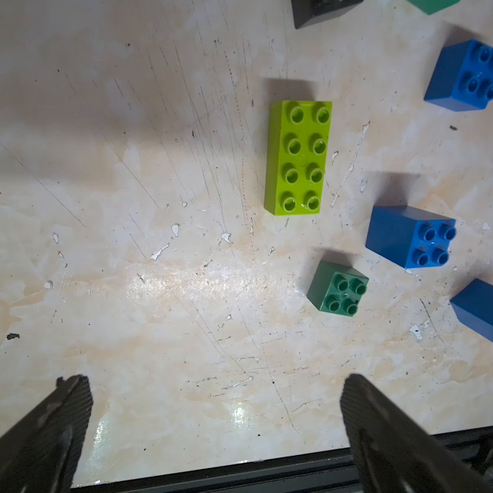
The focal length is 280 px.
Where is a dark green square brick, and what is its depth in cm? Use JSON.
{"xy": [337, 290], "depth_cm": 20.0}
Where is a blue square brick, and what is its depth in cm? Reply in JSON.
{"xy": [411, 235], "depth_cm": 18.0}
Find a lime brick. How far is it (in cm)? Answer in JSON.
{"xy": [298, 118], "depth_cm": 15.8}
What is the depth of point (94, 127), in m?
0.158
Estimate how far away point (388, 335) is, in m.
0.255
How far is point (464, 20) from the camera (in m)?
0.182
